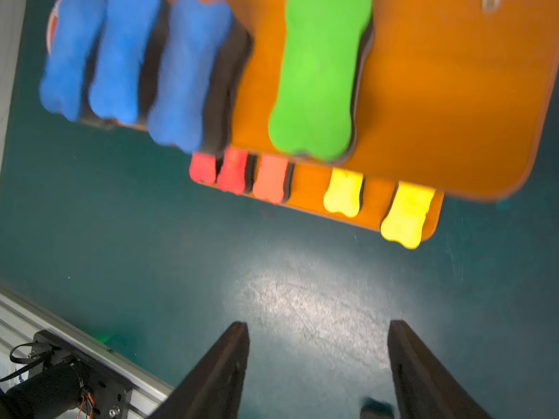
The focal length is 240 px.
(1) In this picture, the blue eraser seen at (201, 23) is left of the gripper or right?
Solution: It's left for the blue eraser seen at (201, 23).
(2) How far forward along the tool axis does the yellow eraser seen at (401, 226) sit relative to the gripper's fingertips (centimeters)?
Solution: 13.0 cm forward.
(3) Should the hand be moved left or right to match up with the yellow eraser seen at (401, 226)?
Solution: Right, no doubt.
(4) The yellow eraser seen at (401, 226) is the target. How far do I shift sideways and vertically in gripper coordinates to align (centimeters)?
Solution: Shift 8.1 cm right and 2.7 cm down.
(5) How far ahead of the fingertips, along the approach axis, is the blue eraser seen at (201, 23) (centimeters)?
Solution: About 7.8 cm along the axis.
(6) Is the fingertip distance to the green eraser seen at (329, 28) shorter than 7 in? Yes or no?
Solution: yes
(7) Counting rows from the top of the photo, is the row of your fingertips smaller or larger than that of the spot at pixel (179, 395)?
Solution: The row number is smaller for the fingertips.
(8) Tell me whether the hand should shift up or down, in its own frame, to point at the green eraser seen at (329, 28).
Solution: It's up in the gripper's frame.
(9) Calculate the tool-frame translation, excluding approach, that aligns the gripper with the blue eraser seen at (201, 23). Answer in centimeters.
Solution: It's 5.9 cm left and 11.1 cm up.
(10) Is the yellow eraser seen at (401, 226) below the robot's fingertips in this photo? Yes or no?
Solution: No.
